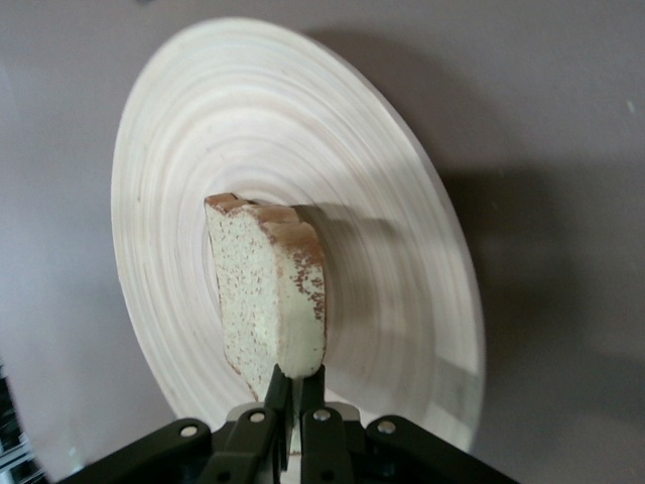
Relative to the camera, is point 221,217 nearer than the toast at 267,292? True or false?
False.
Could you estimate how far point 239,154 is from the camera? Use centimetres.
Approximately 23.7 centimetres.
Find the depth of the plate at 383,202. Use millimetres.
Approximately 166 millimetres.
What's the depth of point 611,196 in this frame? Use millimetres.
Approximately 142 millimetres.
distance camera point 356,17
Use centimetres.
Approximately 19.2 centimetres.
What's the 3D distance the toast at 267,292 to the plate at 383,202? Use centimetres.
Approximately 6.2 centimetres.
